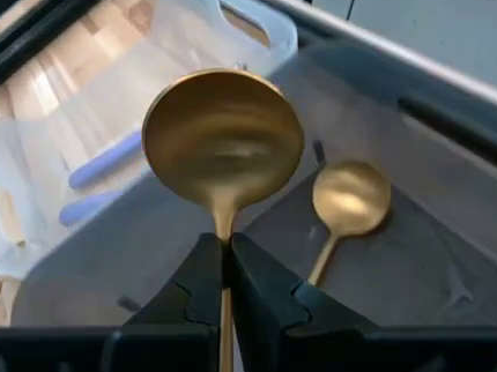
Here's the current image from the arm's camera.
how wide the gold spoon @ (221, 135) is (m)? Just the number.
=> 0.039
